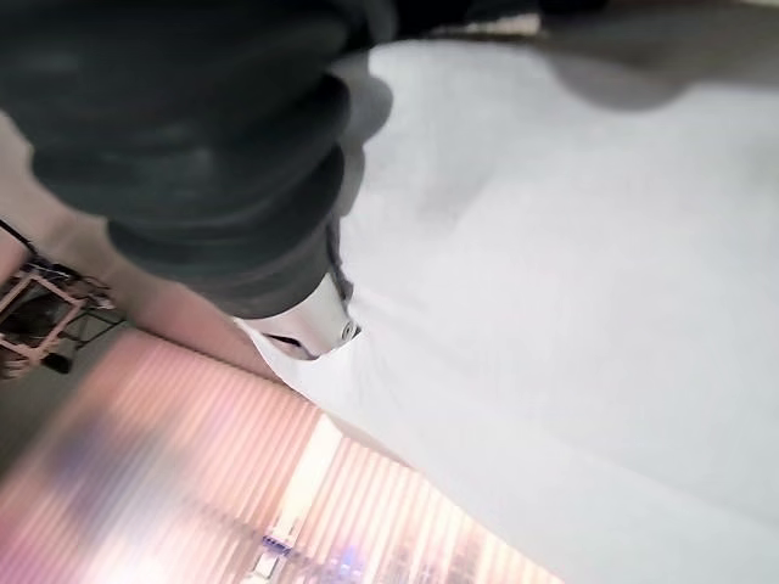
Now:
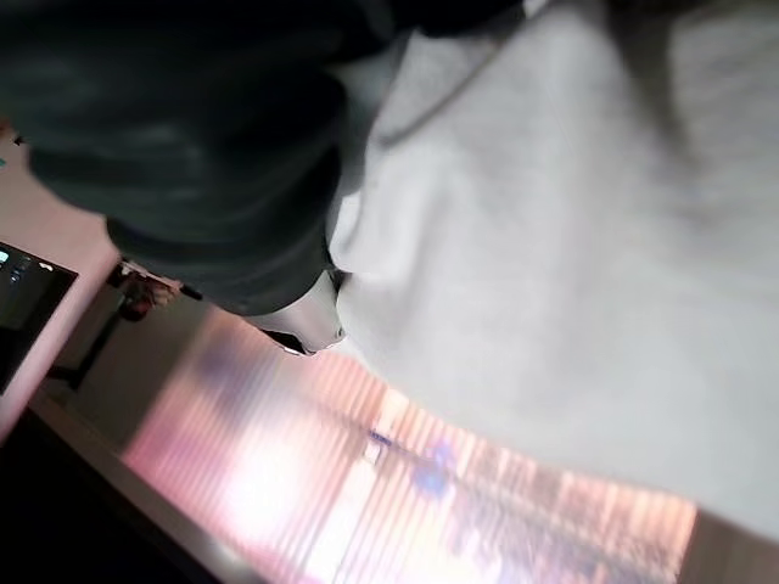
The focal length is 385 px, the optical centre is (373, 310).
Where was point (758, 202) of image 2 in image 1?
out of view
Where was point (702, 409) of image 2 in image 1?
out of view
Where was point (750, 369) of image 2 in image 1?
out of view
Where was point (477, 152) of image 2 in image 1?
out of view
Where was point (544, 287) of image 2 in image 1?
out of view
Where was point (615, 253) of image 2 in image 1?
out of view
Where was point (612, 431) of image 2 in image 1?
out of view
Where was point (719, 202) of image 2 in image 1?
out of view
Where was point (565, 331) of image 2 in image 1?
out of view
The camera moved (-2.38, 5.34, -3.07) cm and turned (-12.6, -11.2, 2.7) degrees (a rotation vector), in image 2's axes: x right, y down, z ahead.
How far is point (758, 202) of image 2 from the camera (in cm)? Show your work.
Same point in image 1: out of view, so can't triangulate
Depth ≈ 6.0 cm
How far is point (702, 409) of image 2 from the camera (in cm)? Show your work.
Same point in image 1: out of view, so can't triangulate
Depth ≈ 7.3 cm
